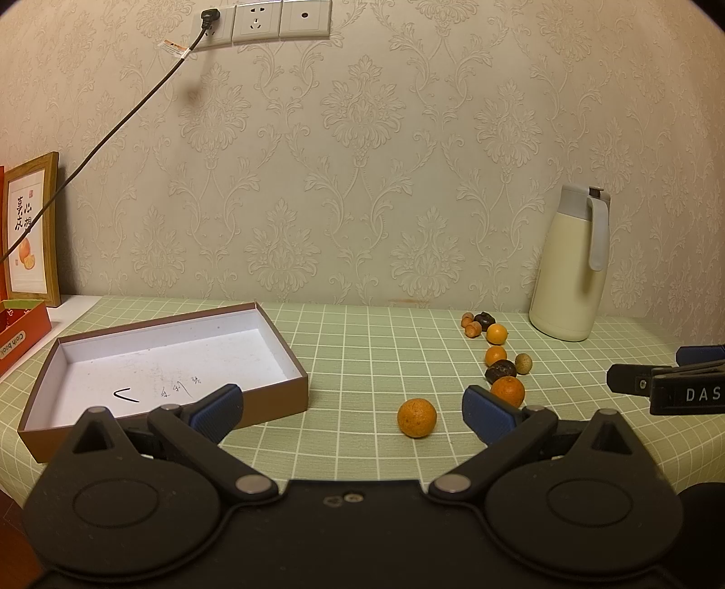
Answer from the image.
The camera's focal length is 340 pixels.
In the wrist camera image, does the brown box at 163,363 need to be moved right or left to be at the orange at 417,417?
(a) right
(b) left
a
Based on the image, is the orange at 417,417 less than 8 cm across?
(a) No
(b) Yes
b
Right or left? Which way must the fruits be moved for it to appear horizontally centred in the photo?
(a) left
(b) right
a
